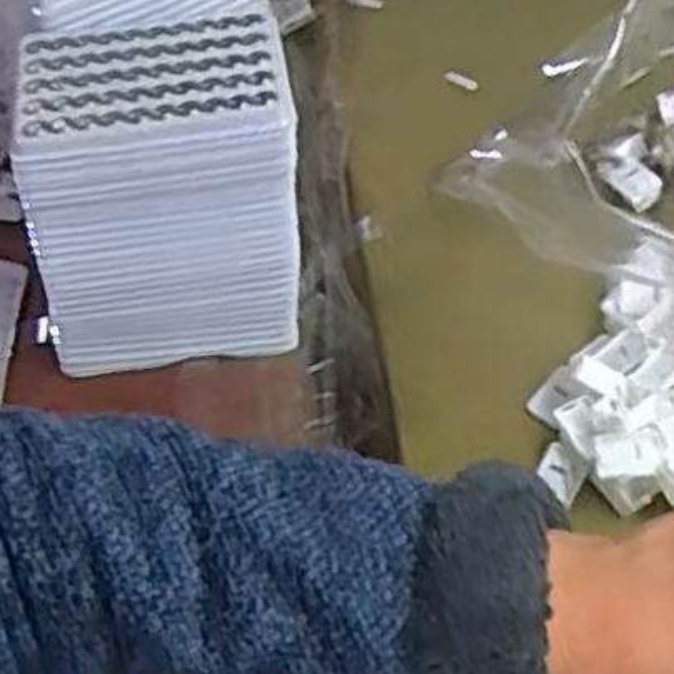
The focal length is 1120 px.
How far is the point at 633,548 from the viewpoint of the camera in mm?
370

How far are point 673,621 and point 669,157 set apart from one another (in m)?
0.33

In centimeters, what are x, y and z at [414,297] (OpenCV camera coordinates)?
(4.0, -2.0, 58.5)

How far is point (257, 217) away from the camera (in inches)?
21.72

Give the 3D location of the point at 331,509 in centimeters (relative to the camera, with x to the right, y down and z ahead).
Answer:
(-0.2, 5.8, 37.0)

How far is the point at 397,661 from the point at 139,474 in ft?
0.35

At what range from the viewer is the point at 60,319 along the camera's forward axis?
0.58 meters

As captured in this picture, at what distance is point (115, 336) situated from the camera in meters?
0.59

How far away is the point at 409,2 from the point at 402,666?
1.720 ft

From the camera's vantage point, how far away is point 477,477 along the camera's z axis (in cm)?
36.6

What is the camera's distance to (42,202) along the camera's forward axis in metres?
0.53

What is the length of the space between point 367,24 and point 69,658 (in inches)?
19.78

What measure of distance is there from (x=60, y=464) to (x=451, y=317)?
0.26 metres

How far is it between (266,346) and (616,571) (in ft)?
0.93

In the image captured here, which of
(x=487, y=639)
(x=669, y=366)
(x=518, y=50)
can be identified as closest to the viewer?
(x=487, y=639)

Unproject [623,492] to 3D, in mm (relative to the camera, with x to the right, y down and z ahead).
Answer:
(121, 66, 468)

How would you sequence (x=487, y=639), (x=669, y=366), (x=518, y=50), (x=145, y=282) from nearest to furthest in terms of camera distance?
(x=487, y=639), (x=669, y=366), (x=145, y=282), (x=518, y=50)

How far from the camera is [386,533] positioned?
0.36 meters

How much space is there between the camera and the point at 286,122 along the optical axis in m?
0.51

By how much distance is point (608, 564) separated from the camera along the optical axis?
367 millimetres

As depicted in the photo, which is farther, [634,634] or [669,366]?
[669,366]

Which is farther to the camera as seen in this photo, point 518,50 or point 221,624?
point 518,50

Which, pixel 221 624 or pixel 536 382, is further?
pixel 536 382
